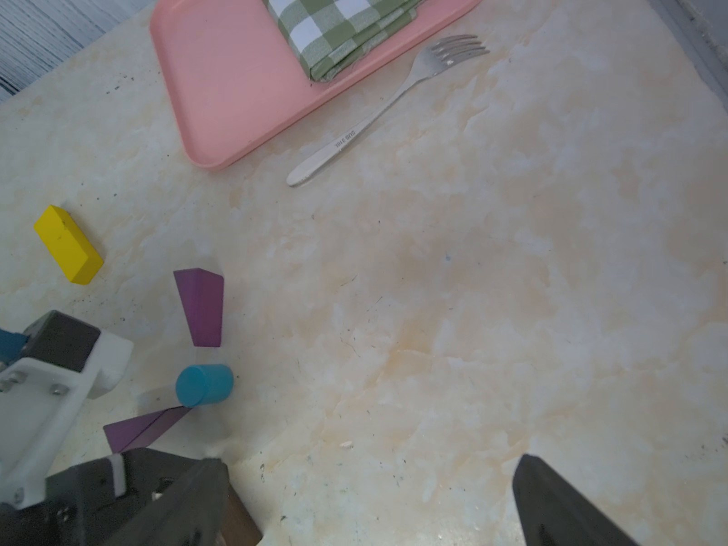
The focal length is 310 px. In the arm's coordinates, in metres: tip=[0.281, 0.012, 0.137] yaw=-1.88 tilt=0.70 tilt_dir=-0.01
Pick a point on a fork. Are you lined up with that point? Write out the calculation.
Fork: pixel (458, 48)
Spot straight below the gripper: (417, 404)
Gap right in the picture ≈ 0.039 m
Gap up in the picture ≈ 0.259 m
Picture right, in the arm's axes = (cos(yaw), sin(yaw)) = (cos(-1.88), sin(-1.88)) = (-0.304, -0.953)
Picture up, in the arm's axes = (-sin(yaw), cos(yaw)) = (0.953, -0.304)
Move = gap right × picture right + gap up × picture up = 0.039 × (-0.304, -0.953) + 0.259 × (0.953, -0.304) = (0.235, -0.116) m
New position = tip + move = (0.281, 0.012) + (0.235, -0.116) = (0.516, -0.104) m
Distance to move = √(0.235² + (-0.116)²) = 0.262 m
Lined up (within 0.02 m)? 0.262 ≥ 0.02, so no
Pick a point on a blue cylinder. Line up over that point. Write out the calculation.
Blue cylinder: pixel (203, 385)
Spot straight below the gripper: (417, 404)
Gap right in the picture ≈ -0.152 m
Gap up in the picture ≈ 0.009 m
Picture right, in the arm's axes = (cos(yaw), sin(yaw)) = (cos(-1.88), sin(-1.88)) = (-0.304, -0.953)
Picture up, in the arm's axes = (-sin(yaw), cos(yaw)) = (0.953, -0.304)
Move = gap right × picture right + gap up × picture up = -0.152 × (-0.304, -0.953) + 0.009 × (0.953, -0.304) = (0.055, 0.142) m
New position = tip + move = (0.281, 0.012) + (0.055, 0.142) = (0.336, 0.154) m
Distance to move = √(0.055² + 0.142²) = 0.152 m
Lined up before moving (within 0.02 m)? 0.152 ≥ 0.02, so no
